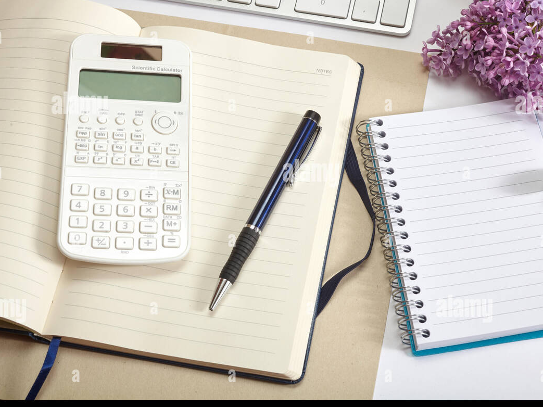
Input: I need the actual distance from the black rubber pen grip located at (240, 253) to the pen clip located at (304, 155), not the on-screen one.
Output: 7.4 cm
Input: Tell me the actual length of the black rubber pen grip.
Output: 3.2 cm
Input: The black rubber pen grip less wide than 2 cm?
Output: Yes
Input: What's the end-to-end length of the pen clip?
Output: 4.1 cm
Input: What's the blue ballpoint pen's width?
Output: 1.0 cm
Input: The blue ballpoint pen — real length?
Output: 12.9 cm
